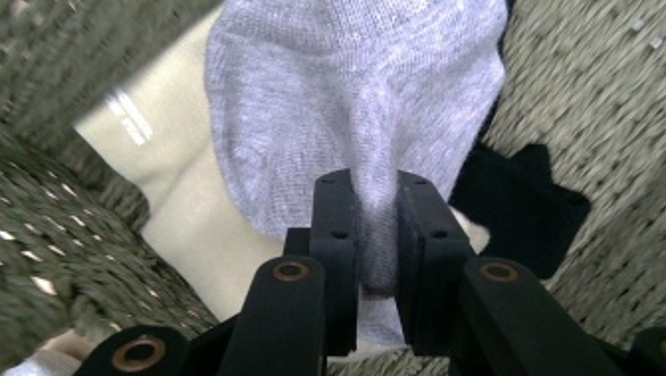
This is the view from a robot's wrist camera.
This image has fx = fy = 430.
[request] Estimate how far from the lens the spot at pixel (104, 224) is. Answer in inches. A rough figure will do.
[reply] 6
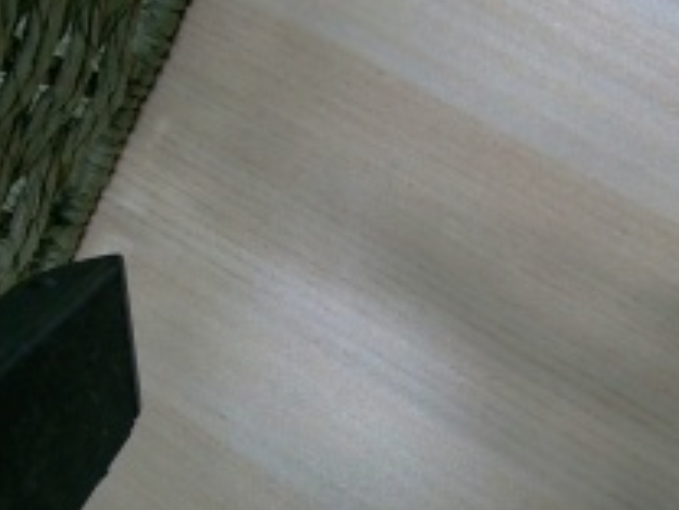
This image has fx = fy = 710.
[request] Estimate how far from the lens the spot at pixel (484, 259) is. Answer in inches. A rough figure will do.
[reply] 5
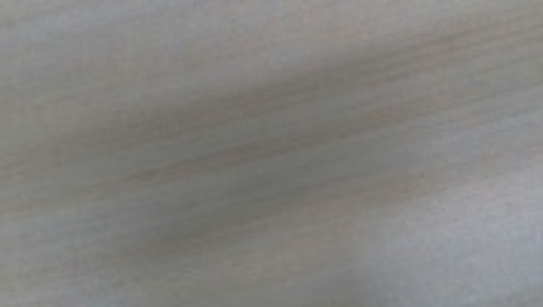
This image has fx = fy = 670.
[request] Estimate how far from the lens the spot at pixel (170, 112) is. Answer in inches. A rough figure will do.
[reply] 5
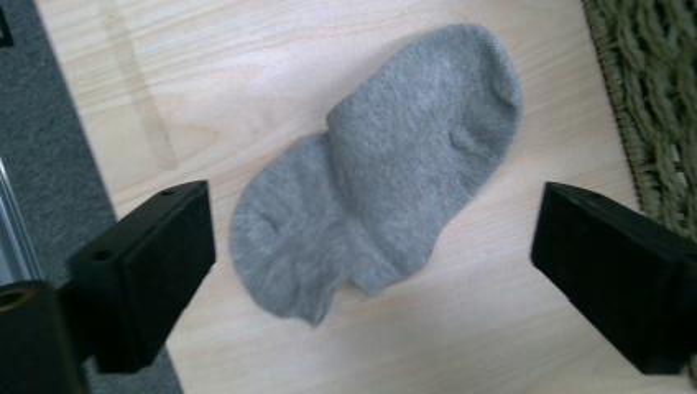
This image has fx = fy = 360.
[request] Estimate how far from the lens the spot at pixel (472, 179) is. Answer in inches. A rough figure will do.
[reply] 6
